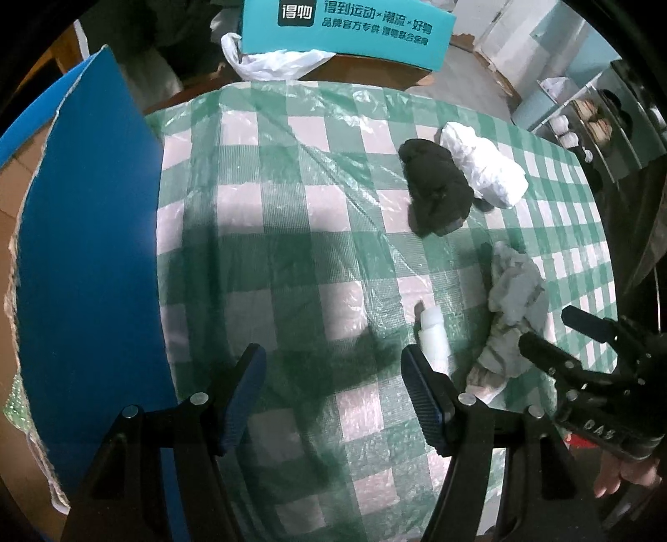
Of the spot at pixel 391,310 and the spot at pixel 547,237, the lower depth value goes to the spot at pixel 391,310.
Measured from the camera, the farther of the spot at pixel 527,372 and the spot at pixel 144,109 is the spot at pixel 144,109.
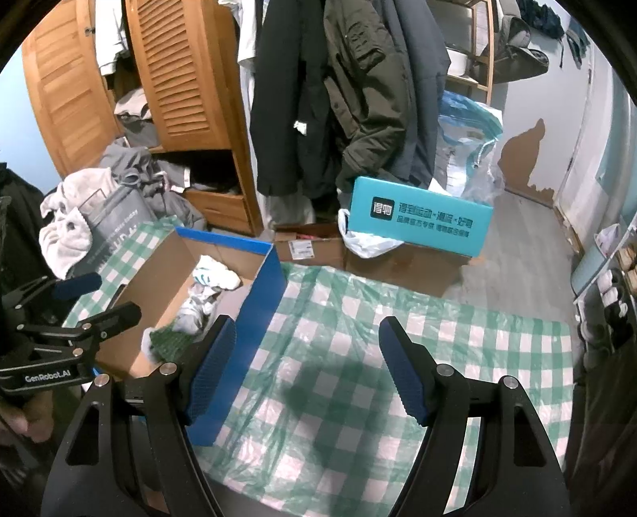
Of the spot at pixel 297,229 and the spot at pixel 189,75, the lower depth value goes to the spot at pixel 189,75.
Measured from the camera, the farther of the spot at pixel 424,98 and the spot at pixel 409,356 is the spot at pixel 424,98.
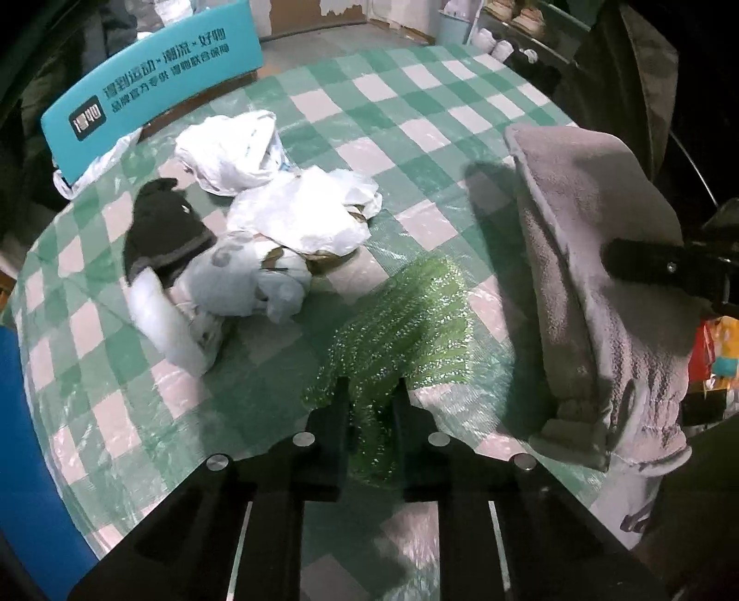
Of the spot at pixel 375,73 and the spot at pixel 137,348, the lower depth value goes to the spot at pixel 137,348.
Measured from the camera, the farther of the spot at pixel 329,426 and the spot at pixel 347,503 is the spot at pixel 347,503.
